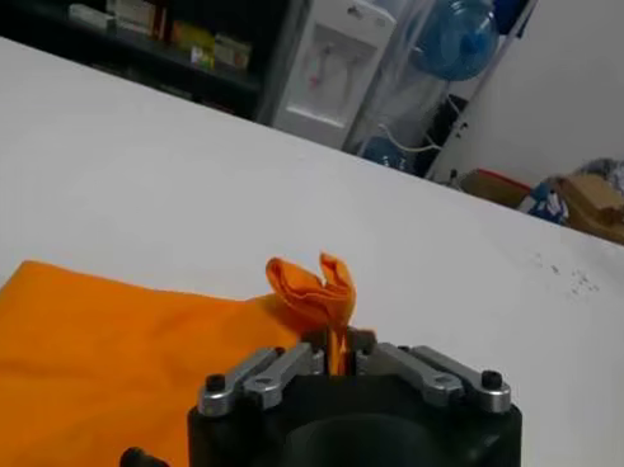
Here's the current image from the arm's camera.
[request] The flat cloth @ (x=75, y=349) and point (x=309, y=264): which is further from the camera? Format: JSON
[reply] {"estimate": "point (x=309, y=264)"}
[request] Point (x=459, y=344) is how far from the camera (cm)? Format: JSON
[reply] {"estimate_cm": 40}
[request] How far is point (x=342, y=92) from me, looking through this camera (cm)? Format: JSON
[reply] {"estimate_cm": 158}
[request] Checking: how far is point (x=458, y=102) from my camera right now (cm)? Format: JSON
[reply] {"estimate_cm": 182}
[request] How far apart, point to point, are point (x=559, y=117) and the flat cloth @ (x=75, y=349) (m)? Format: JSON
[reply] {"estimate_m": 2.36}
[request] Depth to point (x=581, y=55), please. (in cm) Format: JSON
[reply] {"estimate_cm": 187}
